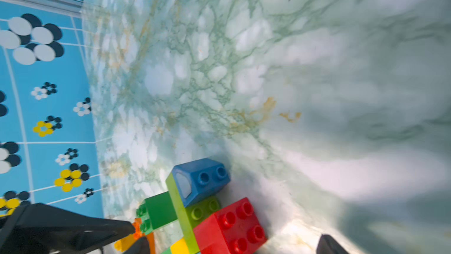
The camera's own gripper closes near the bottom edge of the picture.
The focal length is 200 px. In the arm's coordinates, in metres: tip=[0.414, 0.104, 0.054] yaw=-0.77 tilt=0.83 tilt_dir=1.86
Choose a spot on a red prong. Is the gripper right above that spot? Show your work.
Red prong: at (230, 235)
Going straight down, the gripper lands at: (273, 217)
Gap right in the image ≈ -0.015 m
Gap up in the image ≈ -0.008 m
Image right, in the arm's axes = (cos(yaw), sin(yaw)) = (cos(-0.77), sin(-0.77)) = (0.718, -0.696)
Image up, in the arm's axes = (-sin(yaw), cos(yaw)) = (0.696, 0.718)
Move = gap right × image right + gap up × image up = -0.015 × (0.718, -0.696) + (-0.008) × (0.696, 0.718) = (-0.016, 0.005) m
Goal = tip + move = (0.414, 0.104) + (-0.016, 0.005) = (0.398, 0.109) m
Distance to move = √((-0.016)² + 0.005²) = 0.017 m
Lined up (within 0.02 m)? 0.017 < 0.02, so yes
